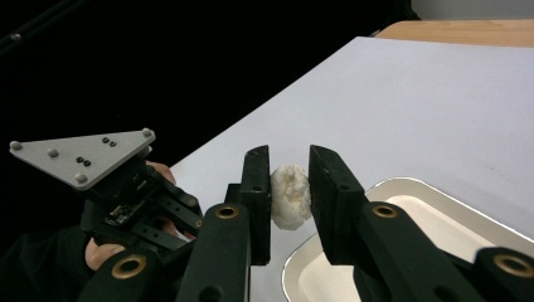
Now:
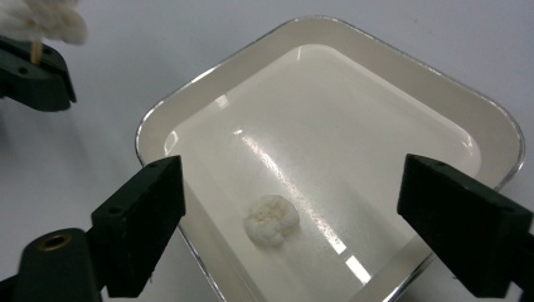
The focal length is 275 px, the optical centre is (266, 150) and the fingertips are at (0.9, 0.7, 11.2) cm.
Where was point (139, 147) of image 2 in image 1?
[283, 284]
